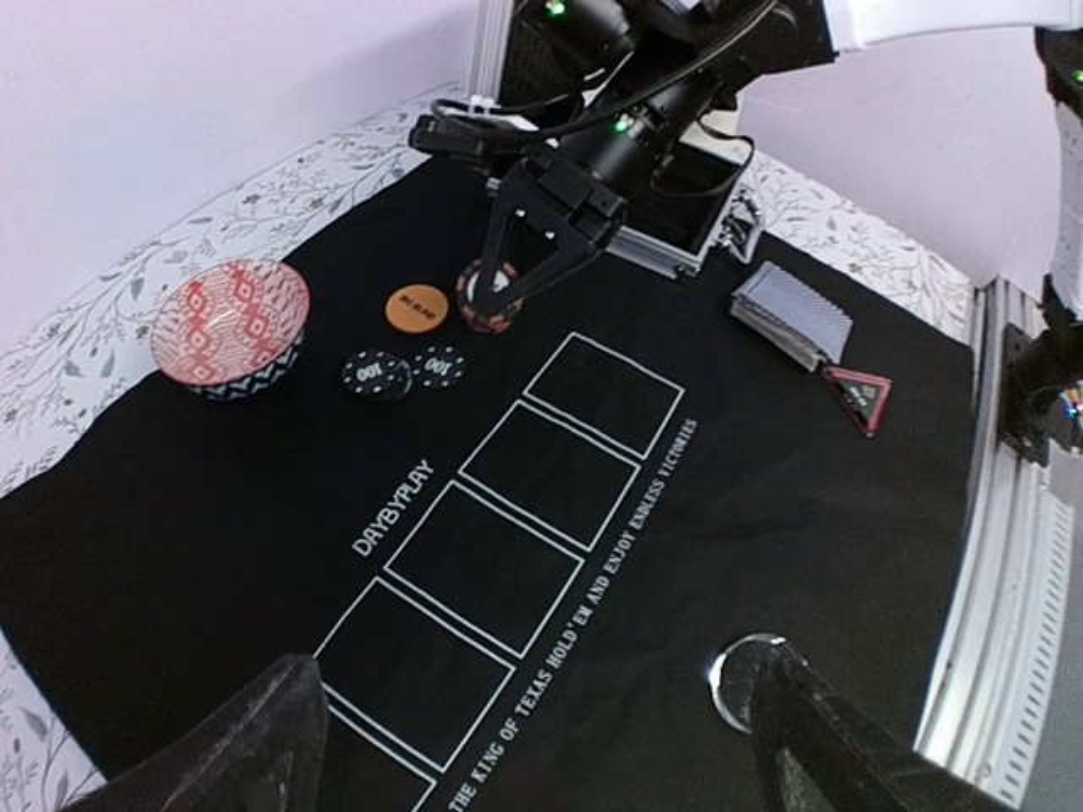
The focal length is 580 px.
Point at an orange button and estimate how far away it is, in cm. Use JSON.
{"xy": [415, 308], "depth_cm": 43.4}
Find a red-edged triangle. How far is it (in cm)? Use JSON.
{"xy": [863, 393], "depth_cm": 42.5}
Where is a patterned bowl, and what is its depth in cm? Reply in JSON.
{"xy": [227, 337], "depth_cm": 39.1}
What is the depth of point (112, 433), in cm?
34.1
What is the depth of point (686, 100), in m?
0.293
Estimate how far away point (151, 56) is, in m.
0.363
